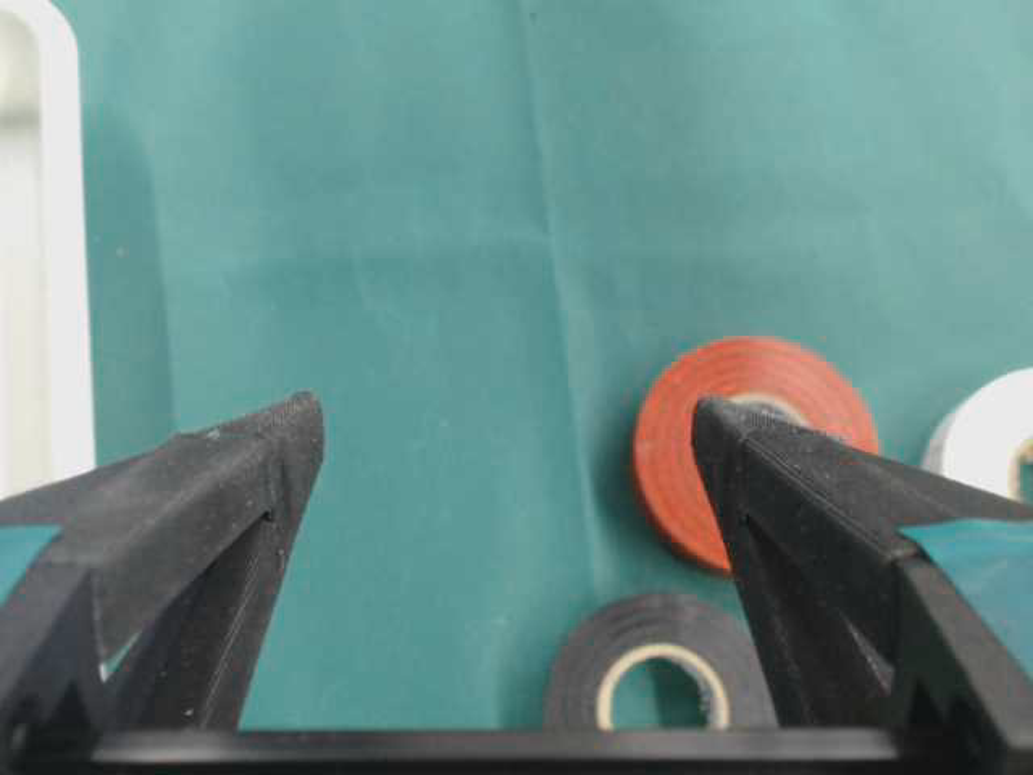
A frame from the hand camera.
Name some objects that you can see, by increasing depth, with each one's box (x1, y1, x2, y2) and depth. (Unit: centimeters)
- black tape roll: [544, 594, 776, 730]; 29.5 cm
- white tape roll: [922, 368, 1033, 501]; 31.5 cm
- red tape roll: [633, 337, 878, 573]; 31.9 cm
- white plastic tray: [0, 0, 95, 497]; 33.2 cm

